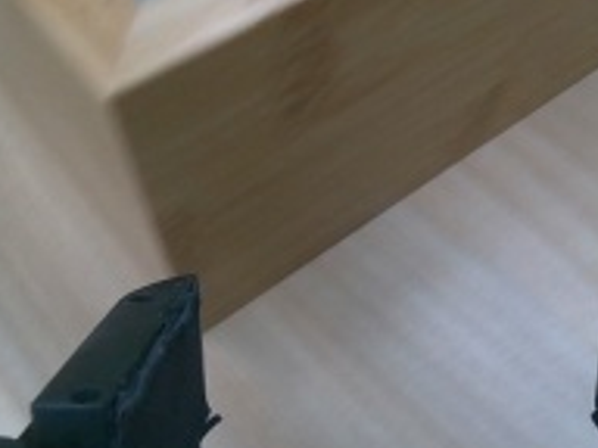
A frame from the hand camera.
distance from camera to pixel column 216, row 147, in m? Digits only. 0.107
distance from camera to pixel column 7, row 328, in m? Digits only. 0.149
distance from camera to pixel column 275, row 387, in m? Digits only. 0.140
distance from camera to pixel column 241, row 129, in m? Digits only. 0.108
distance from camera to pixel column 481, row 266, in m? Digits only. 0.156
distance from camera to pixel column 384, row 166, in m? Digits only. 0.149
